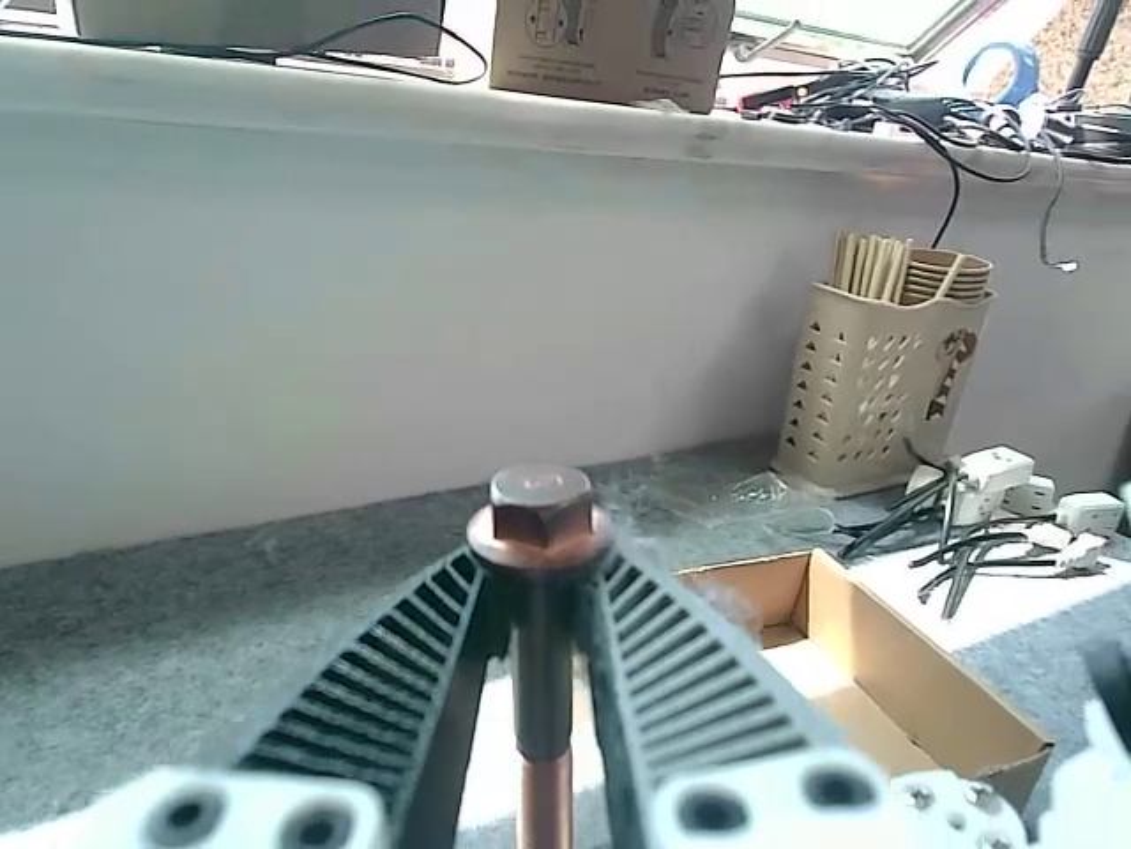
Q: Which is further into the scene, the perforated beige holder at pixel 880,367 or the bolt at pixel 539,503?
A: The farther one is the perforated beige holder.
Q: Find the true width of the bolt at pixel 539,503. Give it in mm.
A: It's about 16 millimeters across.
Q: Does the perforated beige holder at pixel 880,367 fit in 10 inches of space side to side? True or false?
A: True.
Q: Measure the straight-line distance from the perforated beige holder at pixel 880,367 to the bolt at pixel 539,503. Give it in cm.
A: 53.7 centimeters
